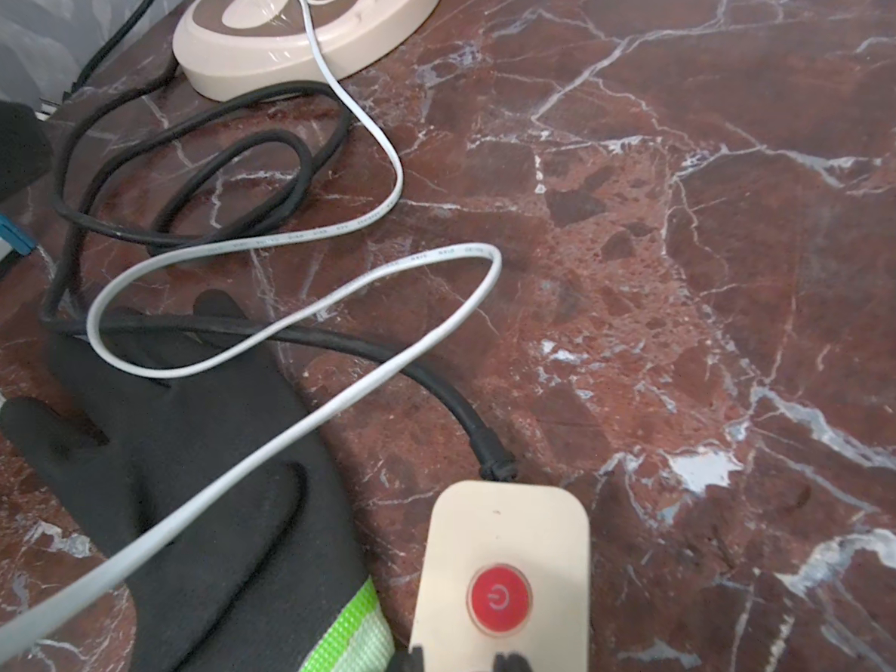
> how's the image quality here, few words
Slightly soft, but objects are clear
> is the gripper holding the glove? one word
No
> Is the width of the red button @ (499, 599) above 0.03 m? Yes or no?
no
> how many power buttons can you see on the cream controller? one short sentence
There is one power button visible.
